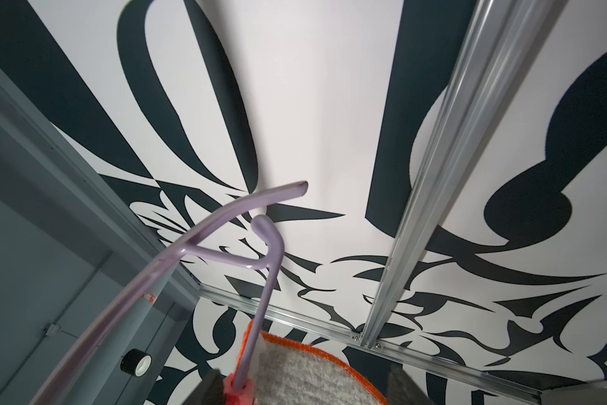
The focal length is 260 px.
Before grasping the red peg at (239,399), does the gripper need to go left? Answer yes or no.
Yes.
